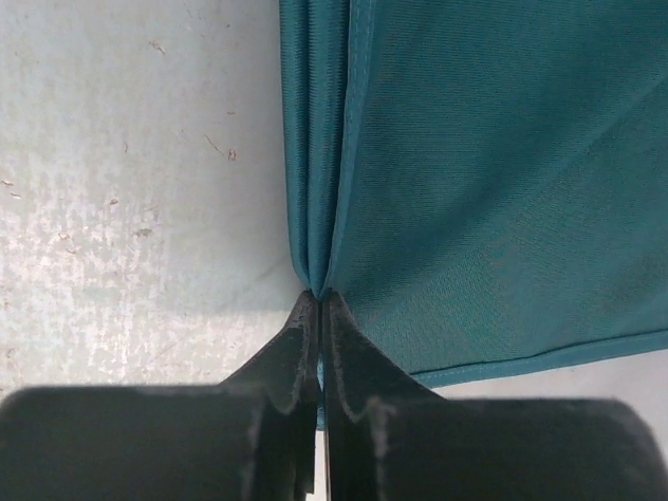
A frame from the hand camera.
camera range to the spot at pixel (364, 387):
8 cm.
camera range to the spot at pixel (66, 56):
10 cm.
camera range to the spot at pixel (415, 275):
16 cm.
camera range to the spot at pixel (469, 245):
16 cm.
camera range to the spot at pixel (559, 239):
17 cm.
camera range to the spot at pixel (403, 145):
14 cm.
